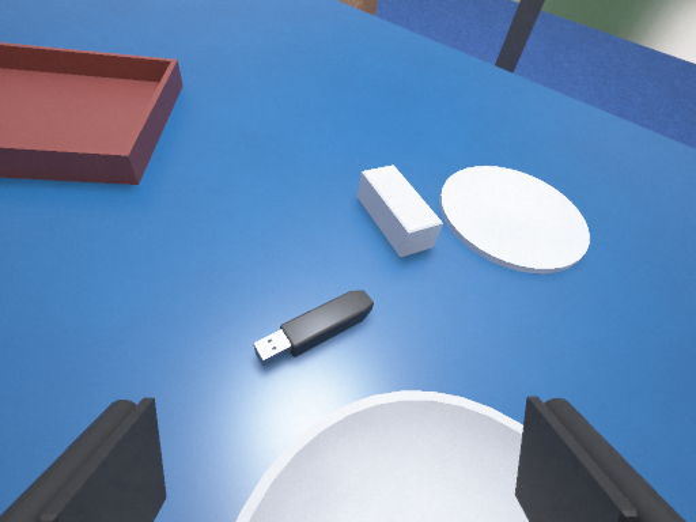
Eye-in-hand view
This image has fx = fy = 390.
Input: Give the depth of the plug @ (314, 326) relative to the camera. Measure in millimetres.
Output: roughly 151 millimetres
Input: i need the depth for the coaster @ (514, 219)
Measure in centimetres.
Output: roughly 21.8 centimetres
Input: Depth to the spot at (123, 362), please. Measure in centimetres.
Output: roughly 14.3 centimetres
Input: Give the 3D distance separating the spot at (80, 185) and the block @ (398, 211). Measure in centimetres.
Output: roughly 16.3 centimetres
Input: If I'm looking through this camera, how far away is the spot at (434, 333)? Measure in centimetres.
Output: roughly 16.7 centimetres
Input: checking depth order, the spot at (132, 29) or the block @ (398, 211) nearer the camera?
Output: the block @ (398, 211)
